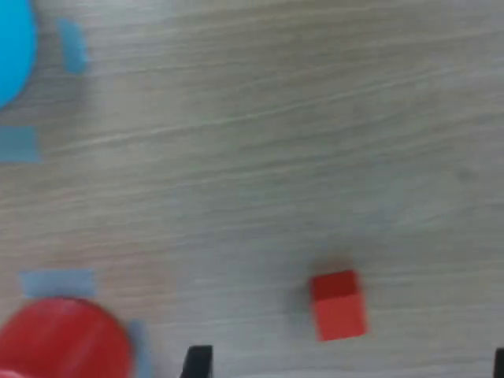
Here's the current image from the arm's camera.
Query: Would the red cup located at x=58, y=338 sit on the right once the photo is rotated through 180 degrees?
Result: yes
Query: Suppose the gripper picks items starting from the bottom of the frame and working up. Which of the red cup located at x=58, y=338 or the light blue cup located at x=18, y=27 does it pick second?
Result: the light blue cup
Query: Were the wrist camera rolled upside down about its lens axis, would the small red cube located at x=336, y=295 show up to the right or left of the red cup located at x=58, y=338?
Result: left
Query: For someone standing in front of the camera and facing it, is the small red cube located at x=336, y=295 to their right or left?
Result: left
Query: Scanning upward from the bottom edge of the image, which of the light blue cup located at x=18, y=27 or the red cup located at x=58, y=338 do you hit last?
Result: the light blue cup
